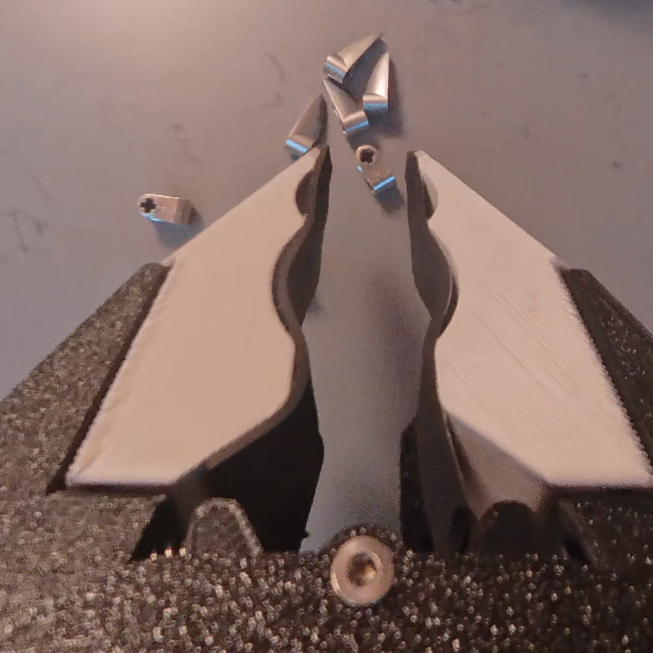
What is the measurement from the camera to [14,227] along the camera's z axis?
0.606 ft

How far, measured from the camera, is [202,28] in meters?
0.178

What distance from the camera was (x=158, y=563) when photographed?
6.0cm

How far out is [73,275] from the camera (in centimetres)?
18.3

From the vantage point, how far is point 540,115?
0.551 ft

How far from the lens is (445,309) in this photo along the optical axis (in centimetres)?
10.2

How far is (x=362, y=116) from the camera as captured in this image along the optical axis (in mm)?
167

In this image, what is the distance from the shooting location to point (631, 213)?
0.166 m

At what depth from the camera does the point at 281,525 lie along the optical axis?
177mm
